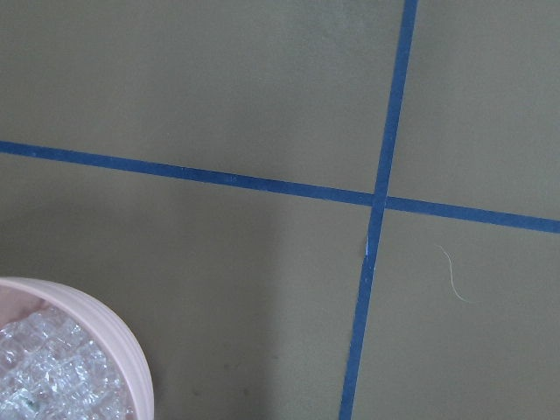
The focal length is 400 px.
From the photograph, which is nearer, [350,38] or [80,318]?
[80,318]

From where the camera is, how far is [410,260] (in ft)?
1.069

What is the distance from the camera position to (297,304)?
13.06 inches

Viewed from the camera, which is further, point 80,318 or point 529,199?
point 529,199

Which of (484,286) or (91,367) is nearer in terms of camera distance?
(91,367)

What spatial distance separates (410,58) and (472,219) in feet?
0.450

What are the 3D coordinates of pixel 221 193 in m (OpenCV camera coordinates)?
(-0.049, -0.012, 0.333)

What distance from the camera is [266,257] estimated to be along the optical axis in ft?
1.090

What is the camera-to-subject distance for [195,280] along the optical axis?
336mm

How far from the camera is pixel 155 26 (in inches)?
13.09

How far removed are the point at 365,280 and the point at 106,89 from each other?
26.5cm

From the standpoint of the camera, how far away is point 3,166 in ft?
1.125

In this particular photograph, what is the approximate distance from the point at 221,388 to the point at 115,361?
4.77 inches

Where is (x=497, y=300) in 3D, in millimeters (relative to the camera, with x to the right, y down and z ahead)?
(173, 73, 323)

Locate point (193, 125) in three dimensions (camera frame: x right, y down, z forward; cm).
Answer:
(-7.2, -6.8, 33.3)

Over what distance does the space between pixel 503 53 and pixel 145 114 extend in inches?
11.45

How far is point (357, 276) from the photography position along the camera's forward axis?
328mm

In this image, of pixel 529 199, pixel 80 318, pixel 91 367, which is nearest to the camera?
pixel 80 318

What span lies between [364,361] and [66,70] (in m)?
0.345

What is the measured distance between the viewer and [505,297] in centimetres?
32.2

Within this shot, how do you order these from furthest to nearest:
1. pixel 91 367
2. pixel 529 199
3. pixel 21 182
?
pixel 21 182 → pixel 529 199 → pixel 91 367

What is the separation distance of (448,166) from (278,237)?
0.482 feet

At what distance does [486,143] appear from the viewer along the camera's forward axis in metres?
0.320
